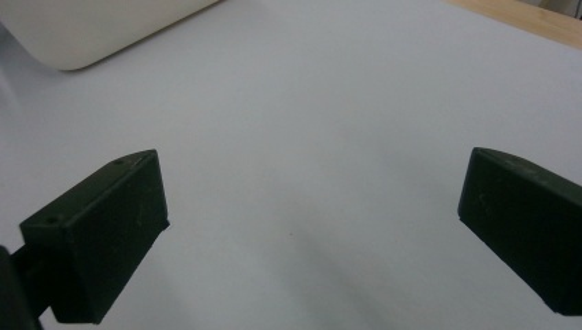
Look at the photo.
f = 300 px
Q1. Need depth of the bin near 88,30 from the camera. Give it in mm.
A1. 263

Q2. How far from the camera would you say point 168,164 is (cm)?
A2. 21.4

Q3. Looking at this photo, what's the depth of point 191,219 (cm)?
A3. 18.8

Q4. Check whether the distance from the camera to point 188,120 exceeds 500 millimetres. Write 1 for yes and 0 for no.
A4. 0

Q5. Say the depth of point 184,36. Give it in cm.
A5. 31.3

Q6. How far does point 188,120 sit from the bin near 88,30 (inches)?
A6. 5.1

